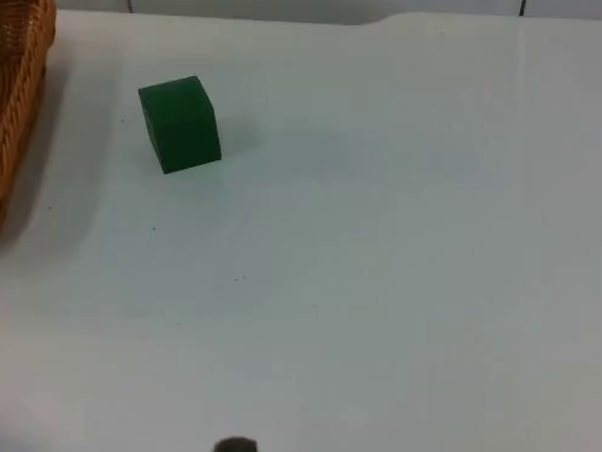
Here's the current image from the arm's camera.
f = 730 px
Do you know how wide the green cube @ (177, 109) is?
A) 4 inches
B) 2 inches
B)
